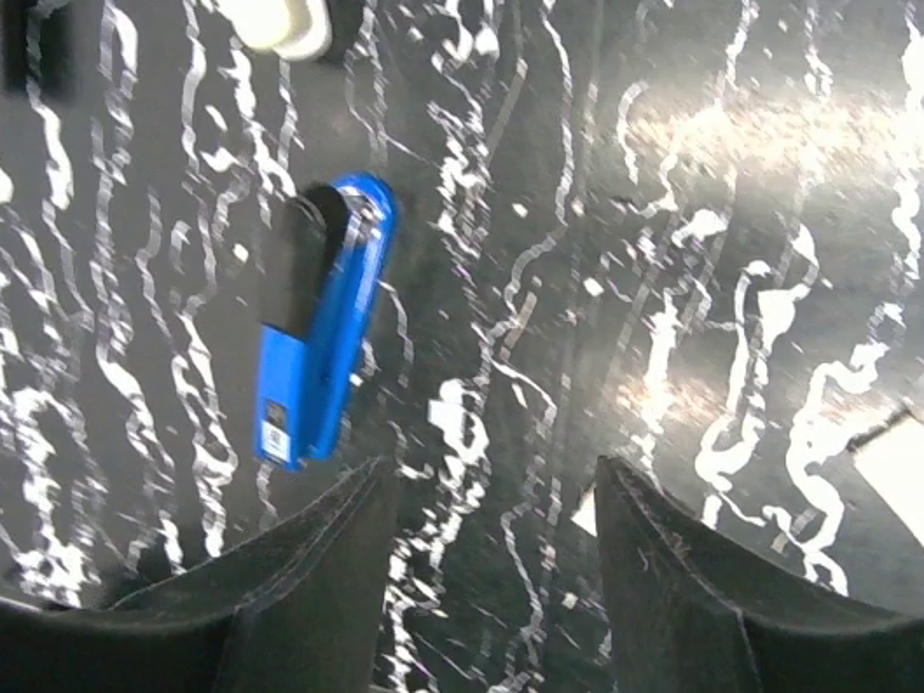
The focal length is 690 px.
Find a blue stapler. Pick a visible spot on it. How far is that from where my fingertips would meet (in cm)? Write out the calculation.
Where the fingertips would meet: at (493, 475), depth ≈ 14.9 cm
Blue stapler: at (327, 250), depth ≈ 29.3 cm
Forward = object depth - fingertip depth = 29.3 - 14.9 = 14.4 cm
Right of the fingertips ≈ -7.2 cm
Down from the fingertips ≈ -7.7 cm
Distance = √(forward² + right² + down²) = √(14.4² + (-7.2)² + (-7.7)²) = 17.8 cm
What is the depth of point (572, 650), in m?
0.371
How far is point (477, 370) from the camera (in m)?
0.343
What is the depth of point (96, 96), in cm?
36.5
